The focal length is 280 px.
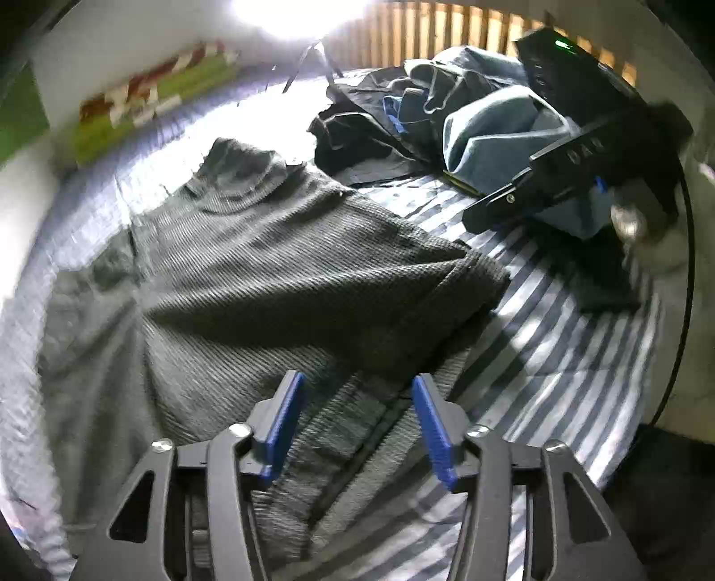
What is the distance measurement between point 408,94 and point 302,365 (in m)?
0.334

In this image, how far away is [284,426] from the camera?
85mm

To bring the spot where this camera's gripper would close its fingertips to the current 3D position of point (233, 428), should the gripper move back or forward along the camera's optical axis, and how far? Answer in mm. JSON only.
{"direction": "back", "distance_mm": 57}

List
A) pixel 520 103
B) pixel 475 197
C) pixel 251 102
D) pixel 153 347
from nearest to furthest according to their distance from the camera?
1. pixel 153 347
2. pixel 520 103
3. pixel 475 197
4. pixel 251 102

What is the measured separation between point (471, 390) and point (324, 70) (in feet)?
3.047

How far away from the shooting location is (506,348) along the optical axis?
0.594 ft

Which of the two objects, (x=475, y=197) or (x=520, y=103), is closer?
(x=520, y=103)

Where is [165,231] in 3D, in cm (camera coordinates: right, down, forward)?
(-20.9, -7.7, 23.6)

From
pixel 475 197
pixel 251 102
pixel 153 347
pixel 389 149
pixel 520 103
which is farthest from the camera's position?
pixel 251 102

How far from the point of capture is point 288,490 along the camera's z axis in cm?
13.1

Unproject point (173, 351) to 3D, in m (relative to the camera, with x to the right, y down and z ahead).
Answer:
(-0.125, 0.032, 0.153)

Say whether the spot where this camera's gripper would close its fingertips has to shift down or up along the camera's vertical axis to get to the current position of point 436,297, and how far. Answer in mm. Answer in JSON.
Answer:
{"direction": "up", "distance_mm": 39}

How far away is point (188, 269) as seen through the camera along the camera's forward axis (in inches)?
7.92

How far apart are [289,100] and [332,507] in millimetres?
670

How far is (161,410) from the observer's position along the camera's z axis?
5.09 inches

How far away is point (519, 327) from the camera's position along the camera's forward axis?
189 mm

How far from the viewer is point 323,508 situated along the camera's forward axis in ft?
0.435

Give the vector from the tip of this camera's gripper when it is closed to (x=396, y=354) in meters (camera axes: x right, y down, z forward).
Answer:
(0.023, -0.004, 0.035)

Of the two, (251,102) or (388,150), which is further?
(251,102)

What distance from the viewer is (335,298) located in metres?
0.161

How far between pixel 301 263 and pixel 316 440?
119 millimetres

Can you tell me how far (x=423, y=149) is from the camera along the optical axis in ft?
0.961

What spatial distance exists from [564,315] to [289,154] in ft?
1.212

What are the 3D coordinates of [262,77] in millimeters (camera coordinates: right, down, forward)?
(-340, -798, 685)

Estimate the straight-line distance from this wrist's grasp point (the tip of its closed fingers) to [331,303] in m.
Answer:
0.049

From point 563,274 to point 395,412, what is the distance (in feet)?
0.664

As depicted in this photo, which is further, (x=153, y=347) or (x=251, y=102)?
(x=251, y=102)
